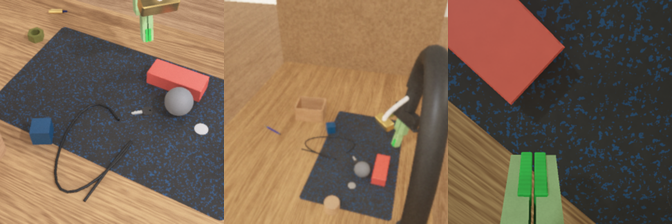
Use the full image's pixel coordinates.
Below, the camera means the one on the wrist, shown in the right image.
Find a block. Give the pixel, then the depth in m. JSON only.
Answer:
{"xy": [469, 16], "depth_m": 0.127}

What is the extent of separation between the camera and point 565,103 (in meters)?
0.172

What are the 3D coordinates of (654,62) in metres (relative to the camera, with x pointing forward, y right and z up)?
(0.171, 0.063, 0.033)

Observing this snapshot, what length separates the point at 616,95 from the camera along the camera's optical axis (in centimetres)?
17.4

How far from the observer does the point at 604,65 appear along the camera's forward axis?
0.552ft

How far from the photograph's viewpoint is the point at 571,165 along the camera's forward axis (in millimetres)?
183

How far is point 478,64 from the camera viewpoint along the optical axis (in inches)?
5.21

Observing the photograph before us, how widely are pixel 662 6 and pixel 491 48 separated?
11.1 cm

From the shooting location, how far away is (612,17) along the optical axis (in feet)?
0.531

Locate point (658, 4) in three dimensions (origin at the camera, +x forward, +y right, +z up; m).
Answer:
(0.163, 0.061, 0.067)

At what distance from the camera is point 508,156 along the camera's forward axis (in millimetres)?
178

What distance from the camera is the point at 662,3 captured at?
16.3 centimetres
